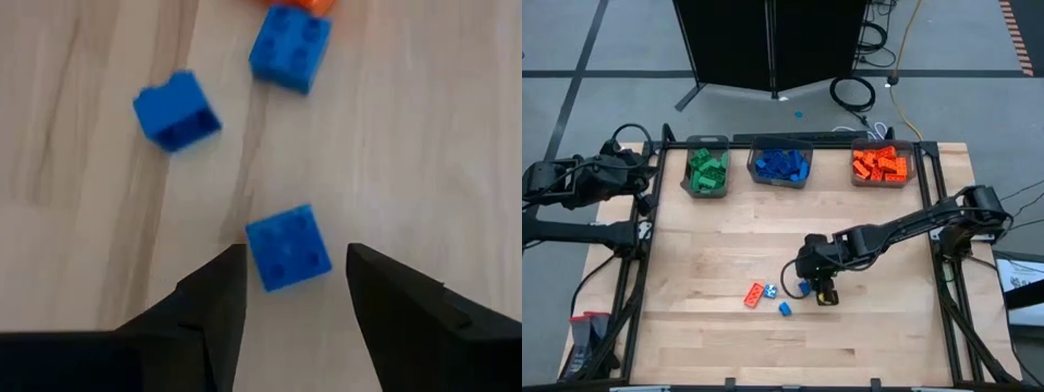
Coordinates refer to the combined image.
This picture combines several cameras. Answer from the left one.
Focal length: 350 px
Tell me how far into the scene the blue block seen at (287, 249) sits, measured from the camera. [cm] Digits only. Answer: 15.3
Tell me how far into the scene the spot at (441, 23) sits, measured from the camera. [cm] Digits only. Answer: 18.3
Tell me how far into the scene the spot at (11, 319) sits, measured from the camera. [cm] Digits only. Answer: 18.8
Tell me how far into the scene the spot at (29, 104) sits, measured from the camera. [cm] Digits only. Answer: 20.3
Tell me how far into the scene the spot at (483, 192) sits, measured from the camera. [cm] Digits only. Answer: 17.0
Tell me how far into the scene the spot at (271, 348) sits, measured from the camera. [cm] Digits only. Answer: 17.1
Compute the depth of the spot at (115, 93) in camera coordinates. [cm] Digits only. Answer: 19.8
